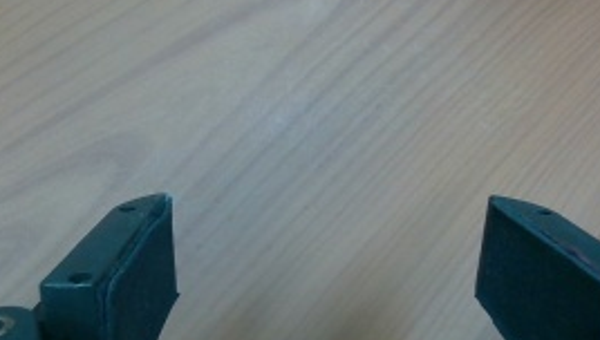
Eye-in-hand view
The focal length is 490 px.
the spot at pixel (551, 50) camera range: 6.8 inches.
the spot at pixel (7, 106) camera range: 5.8 inches.
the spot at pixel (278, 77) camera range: 6.3 inches.
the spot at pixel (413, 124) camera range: 6.2 inches.
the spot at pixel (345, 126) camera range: 6.1 inches.
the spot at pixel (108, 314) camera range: 2.6 inches.
